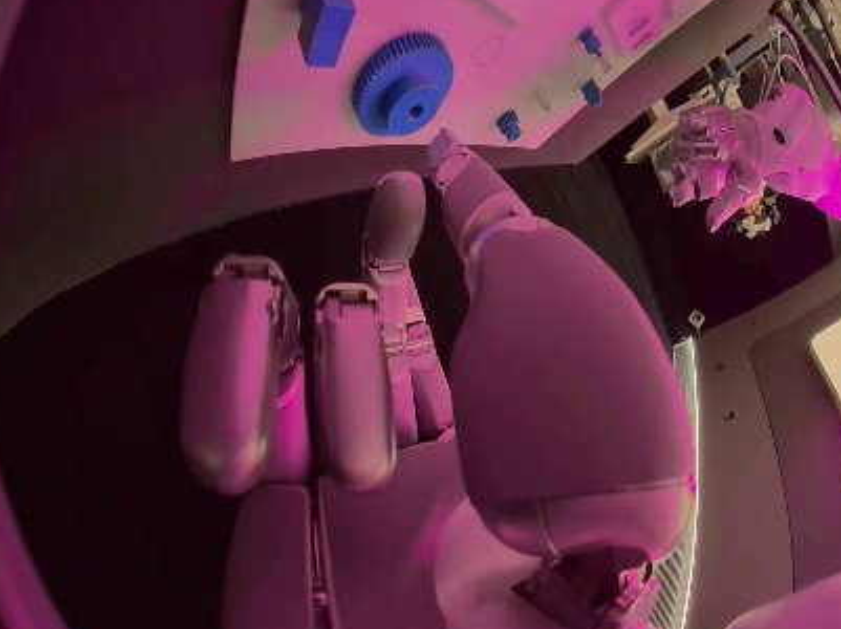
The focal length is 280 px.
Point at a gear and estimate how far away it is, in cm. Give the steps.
Location: (403, 84)
Edge pixels: (362, 127), (443, 45)
Apparent size = sqrt((443 - 362)**2 + (127 - 45)**2) = 115 px
Physical size ~ 5.8 cm
Depth = focal length * physical size / apparent size = 280 * 5.8 / 115 = 14.1 cm
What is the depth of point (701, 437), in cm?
139.2
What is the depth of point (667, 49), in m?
0.290
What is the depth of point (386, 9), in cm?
10.4
